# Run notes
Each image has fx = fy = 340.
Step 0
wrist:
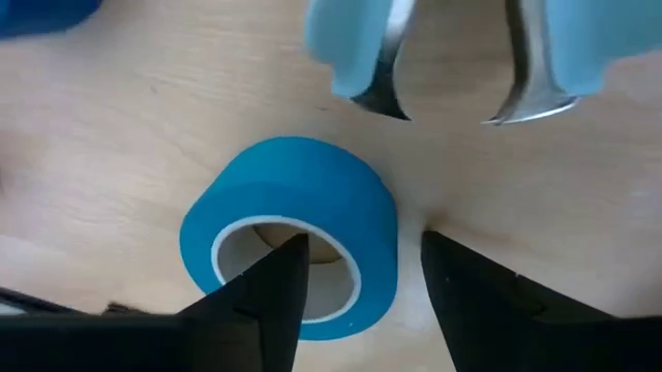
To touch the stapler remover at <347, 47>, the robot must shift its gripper 0.008 metres left, 0.058 metres up and 0.032 metres back.
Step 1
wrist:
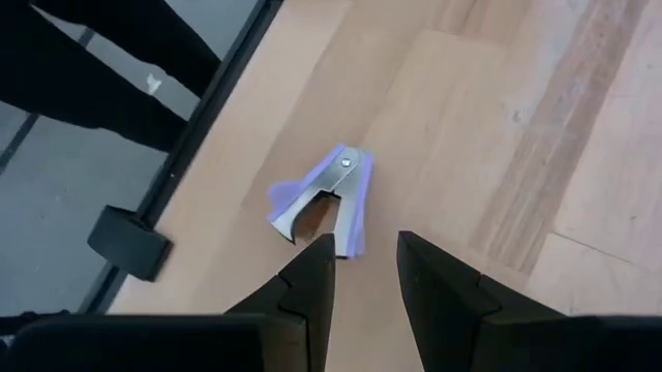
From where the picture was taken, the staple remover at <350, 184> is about 0.159 metres away.
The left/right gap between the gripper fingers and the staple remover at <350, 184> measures 0.002 metres left.
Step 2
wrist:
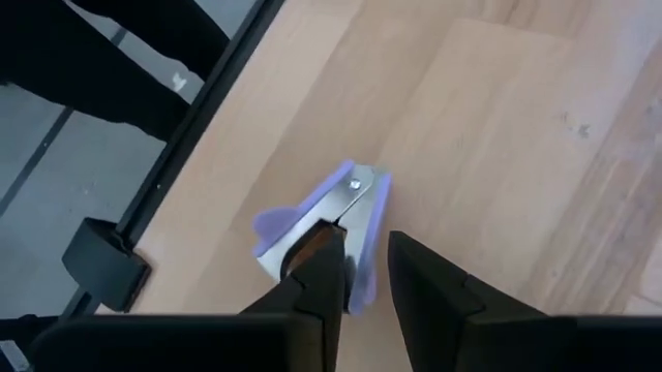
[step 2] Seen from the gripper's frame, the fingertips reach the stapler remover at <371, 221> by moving 0.004 metres right, 0.002 metres up and 0.014 metres forward.
